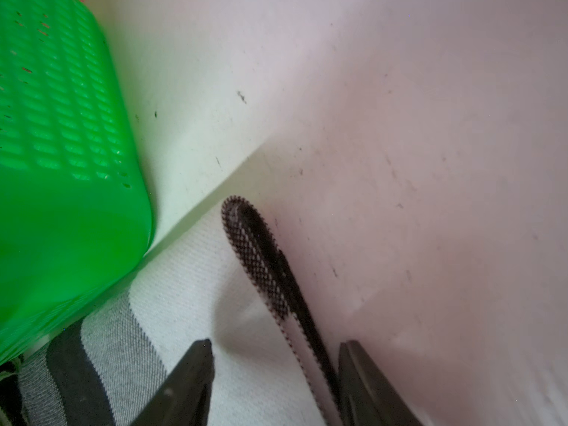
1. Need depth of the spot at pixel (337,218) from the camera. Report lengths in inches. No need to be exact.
4 inches from the camera.
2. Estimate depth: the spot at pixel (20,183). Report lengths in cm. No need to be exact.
10 centimetres.
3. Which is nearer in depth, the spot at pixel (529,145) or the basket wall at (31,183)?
Going with the spot at pixel (529,145).
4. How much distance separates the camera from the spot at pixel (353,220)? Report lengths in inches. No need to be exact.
I'd say 4 inches.
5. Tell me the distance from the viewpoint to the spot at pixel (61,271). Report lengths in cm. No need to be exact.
Maybe 12 centimetres.
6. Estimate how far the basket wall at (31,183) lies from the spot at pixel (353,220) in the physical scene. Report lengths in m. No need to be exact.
It's about 0.13 metres.
